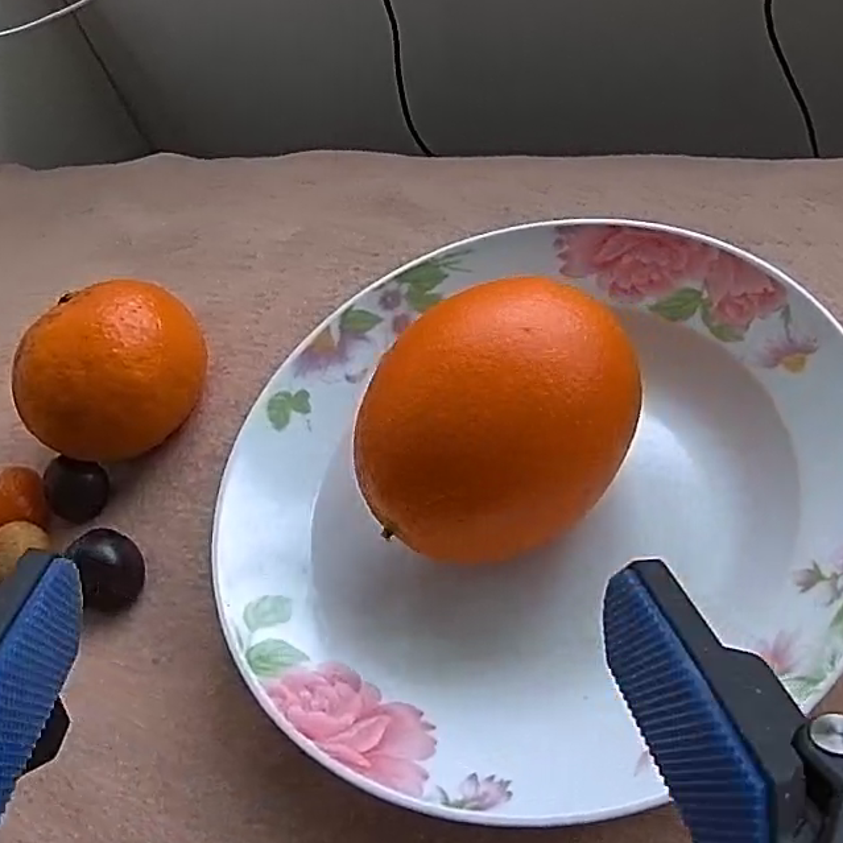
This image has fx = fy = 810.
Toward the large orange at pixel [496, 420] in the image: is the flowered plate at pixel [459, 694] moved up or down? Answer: up
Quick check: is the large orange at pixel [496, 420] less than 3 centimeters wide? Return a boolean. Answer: false
